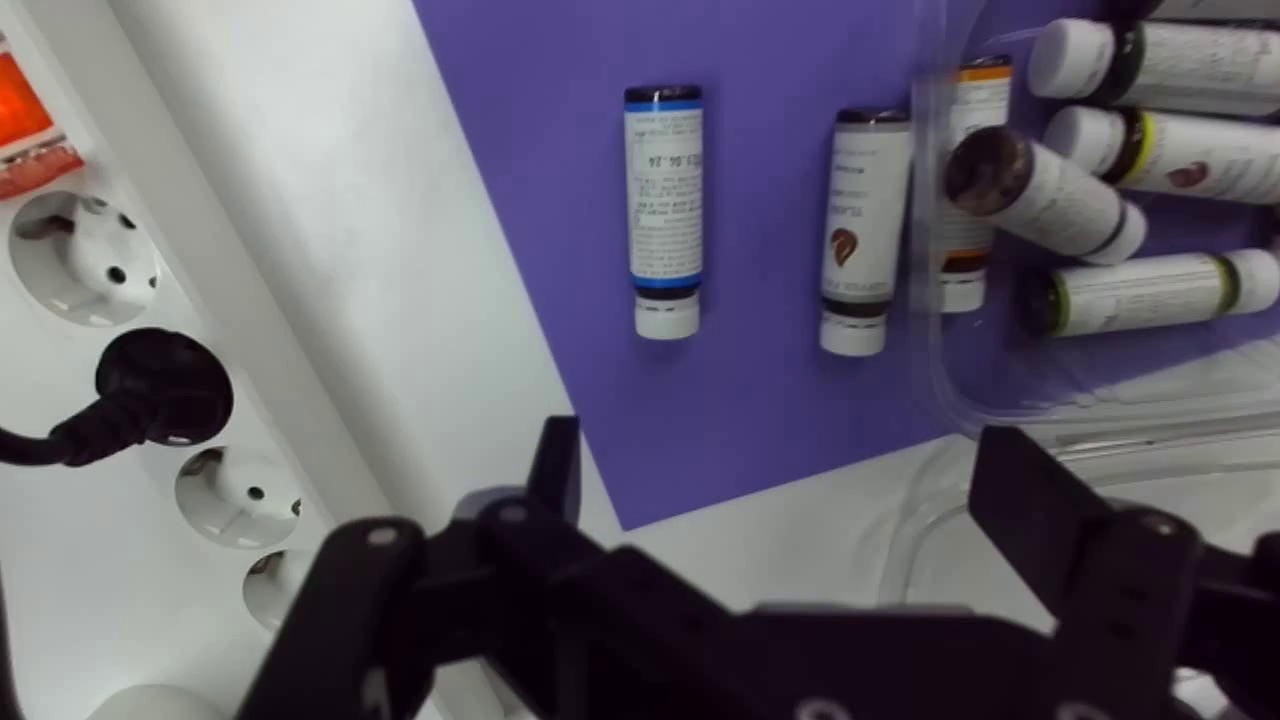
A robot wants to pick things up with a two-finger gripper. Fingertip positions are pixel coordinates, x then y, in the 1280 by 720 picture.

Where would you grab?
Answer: [[595, 219], [730, 213]]

